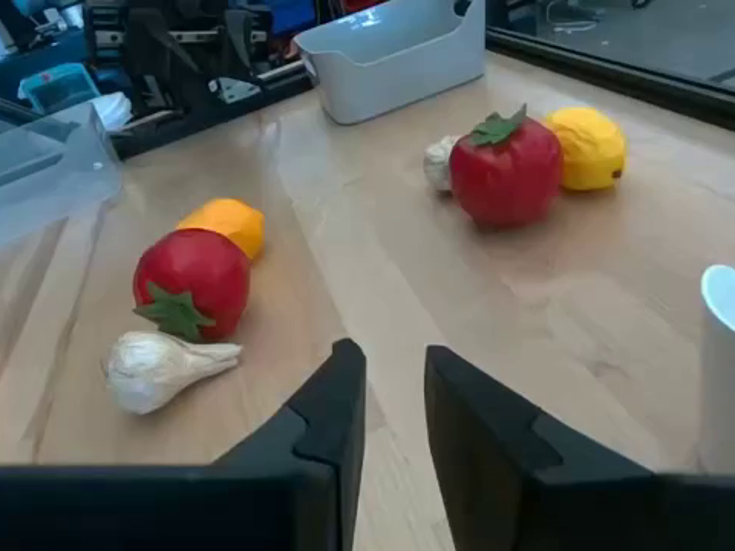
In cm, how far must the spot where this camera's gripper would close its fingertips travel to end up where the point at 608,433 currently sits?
13.7

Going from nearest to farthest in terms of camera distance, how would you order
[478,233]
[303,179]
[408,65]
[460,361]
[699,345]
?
1. [460,361]
2. [699,345]
3. [478,233]
4. [303,179]
5. [408,65]

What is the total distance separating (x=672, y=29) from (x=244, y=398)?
330.9cm

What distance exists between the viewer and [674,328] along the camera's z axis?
0.233m

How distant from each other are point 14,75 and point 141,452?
2.811 meters

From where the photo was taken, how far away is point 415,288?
30.2 centimetres

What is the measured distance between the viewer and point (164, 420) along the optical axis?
10.54 inches

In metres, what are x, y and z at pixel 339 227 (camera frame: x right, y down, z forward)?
(-0.022, -0.037, 0.381)

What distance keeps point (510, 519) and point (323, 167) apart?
1.426ft

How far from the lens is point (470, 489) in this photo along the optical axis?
80mm

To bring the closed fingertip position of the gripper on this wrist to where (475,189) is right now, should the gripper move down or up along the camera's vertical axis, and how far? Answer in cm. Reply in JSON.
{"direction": "up", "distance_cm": 7.2}

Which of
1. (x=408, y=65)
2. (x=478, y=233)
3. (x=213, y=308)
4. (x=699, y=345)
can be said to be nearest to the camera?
(x=699, y=345)

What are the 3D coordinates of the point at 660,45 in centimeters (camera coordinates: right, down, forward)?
(152.0, -119.5, 260.3)

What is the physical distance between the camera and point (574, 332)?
0.246m

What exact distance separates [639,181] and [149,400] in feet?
1.072

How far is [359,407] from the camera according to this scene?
7.8cm

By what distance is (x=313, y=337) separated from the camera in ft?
0.955

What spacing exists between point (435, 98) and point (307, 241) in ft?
0.857

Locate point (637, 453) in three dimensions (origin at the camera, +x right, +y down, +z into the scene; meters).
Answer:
(0.104, 0.069, 0.193)

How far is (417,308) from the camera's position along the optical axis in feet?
0.946

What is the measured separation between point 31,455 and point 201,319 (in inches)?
4.82

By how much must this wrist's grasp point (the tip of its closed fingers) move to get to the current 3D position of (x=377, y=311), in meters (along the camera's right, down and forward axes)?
(-0.002, 0.002, 0.185)

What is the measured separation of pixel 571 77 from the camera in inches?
19.31

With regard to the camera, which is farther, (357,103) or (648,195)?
(357,103)

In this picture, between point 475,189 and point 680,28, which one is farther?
point 680,28

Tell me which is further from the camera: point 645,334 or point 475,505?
point 645,334

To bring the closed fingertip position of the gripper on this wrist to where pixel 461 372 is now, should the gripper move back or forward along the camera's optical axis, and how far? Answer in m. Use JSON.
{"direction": "back", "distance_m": 0.018}
